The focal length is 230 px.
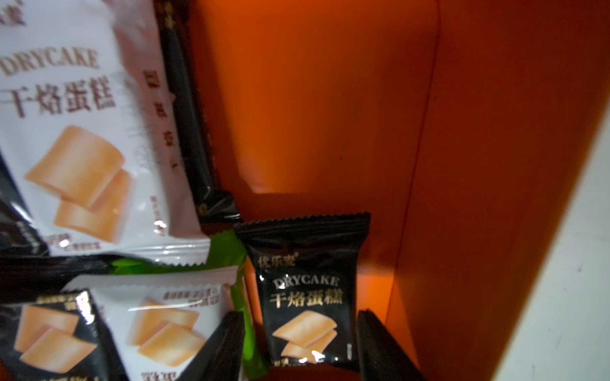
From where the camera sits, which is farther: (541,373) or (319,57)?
(541,373)

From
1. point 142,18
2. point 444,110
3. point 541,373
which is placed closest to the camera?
point 142,18

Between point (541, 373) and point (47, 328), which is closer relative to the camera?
point (47, 328)

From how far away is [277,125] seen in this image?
0.296ft

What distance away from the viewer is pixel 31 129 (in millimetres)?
58

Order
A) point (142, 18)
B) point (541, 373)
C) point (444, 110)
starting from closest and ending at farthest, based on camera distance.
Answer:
point (142, 18) < point (444, 110) < point (541, 373)

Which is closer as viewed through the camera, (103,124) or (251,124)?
(103,124)

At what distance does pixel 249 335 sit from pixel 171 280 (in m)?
0.046

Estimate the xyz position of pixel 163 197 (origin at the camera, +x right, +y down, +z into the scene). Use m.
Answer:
(-0.042, 0.002, 0.066)

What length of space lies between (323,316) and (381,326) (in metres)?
0.032

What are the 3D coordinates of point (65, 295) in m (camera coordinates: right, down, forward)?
(-0.085, 0.035, 0.077)

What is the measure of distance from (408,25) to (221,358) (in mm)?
120

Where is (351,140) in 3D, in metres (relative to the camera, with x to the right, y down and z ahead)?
(0.019, -0.019, 0.093)

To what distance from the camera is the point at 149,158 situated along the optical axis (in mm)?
63

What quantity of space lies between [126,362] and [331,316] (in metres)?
0.084

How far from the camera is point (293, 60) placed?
83mm

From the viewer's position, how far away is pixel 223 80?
85mm

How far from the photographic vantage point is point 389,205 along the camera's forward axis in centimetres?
10.2

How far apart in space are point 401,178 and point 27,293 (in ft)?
0.484

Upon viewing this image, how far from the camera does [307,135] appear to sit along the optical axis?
0.092 m

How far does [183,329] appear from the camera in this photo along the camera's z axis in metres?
0.081

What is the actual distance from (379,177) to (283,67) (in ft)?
0.185

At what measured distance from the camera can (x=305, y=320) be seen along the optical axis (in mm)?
105
